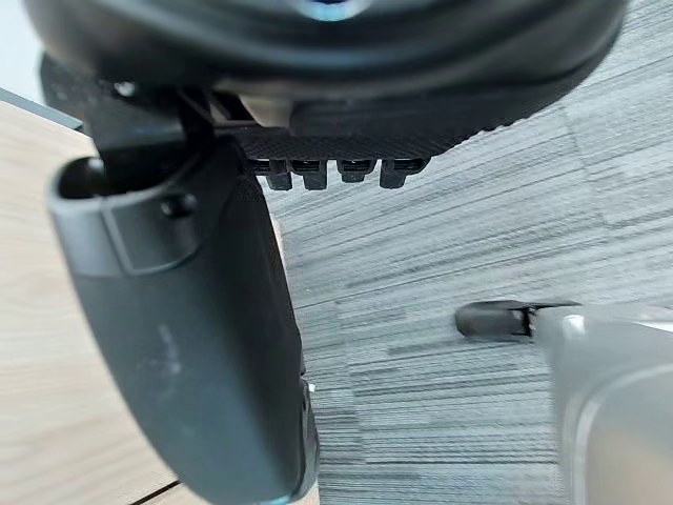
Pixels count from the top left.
If I'm looking through this camera, how far away is the spot at (x=373, y=424)? roughly 61.2 cm
Which object has the greater depth, the spot at (x=433, y=477) or the spot at (x=19, y=186)? the spot at (x=433, y=477)
For this image, determine the depth of the spot at (x=555, y=147). roughly 53.6 cm
Using depth, how far is the spot at (x=433, y=477) from the spot at (x=154, y=369)? roughly 64.8 cm
Which is farther from the spot the photo was taken from, the spot at (x=154, y=369) or the spot at (x=386, y=383)? the spot at (x=386, y=383)
Calculate the distance from the spot at (x=373, y=424) to the spot at (x=52, y=289). roughly 54.6 cm
